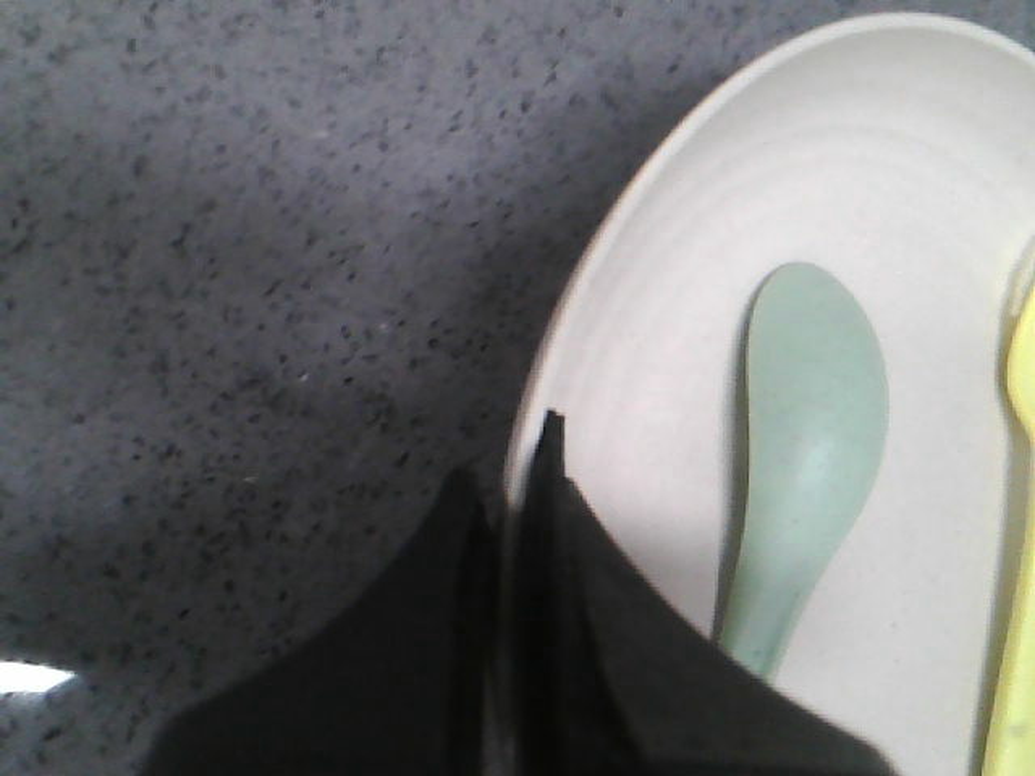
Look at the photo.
Operator: Based on this photo, what's the distance between the plate at pixel (680, 324) and the green-grey spoon at pixel (804, 455)?
Robot: 45 mm
Operator: Give me the depth of the green-grey spoon.
Robot: 186 mm
Operator: What would a ruler say the green-grey spoon is, lengthwise?
Robot: 86 mm
